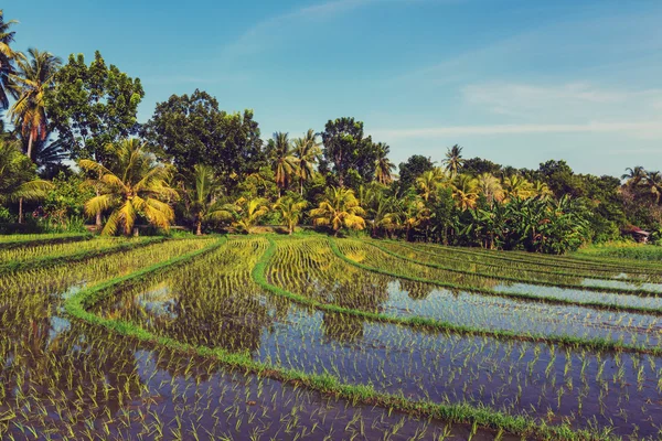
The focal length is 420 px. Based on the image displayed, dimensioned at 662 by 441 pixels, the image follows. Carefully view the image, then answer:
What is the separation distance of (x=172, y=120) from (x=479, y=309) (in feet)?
65.0

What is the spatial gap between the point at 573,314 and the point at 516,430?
5.49 metres

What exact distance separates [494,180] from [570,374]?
2947 centimetres

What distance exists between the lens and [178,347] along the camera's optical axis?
5148mm

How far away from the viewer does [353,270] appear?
41.5ft

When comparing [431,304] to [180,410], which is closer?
[180,410]

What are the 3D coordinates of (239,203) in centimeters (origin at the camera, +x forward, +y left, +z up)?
(2472, 538, 101)

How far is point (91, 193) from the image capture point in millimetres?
19656

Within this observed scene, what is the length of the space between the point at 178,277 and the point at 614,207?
114 feet

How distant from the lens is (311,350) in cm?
555

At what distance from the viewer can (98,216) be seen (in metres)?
18.8

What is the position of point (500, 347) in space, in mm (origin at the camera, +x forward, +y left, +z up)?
(5863, -2374, -1787)

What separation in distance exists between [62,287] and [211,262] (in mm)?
4665

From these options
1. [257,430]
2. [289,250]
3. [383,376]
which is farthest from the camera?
[289,250]

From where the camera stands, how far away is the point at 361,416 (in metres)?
3.82

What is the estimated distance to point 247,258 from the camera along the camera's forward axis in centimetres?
1377

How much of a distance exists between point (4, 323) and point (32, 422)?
321cm

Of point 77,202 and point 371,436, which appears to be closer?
point 371,436

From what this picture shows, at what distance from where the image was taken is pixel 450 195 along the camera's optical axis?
79.7ft

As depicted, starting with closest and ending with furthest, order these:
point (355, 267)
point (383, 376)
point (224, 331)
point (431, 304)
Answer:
point (383, 376), point (224, 331), point (431, 304), point (355, 267)

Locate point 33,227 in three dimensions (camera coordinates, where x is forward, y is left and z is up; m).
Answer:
(15.67, 11.14, -0.27)

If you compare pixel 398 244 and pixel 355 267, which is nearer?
pixel 355 267

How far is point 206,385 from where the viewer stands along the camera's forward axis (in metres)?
4.32
